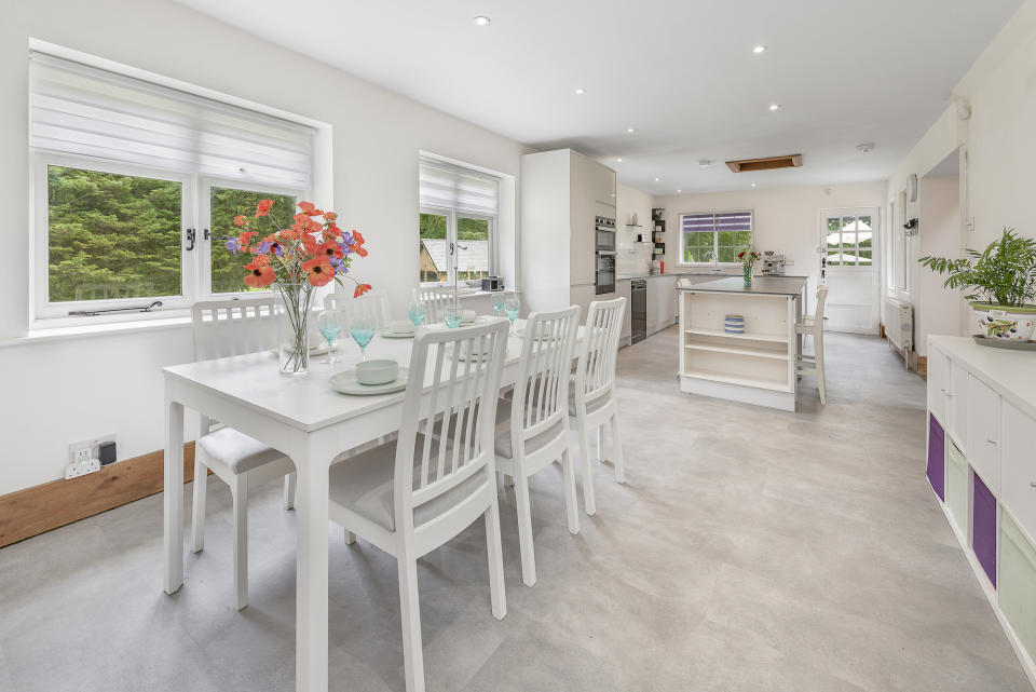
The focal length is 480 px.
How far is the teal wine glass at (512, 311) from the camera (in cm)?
235.5
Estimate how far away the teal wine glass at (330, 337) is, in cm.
159.4
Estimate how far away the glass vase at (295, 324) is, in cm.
163.9
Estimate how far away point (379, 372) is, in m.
1.435
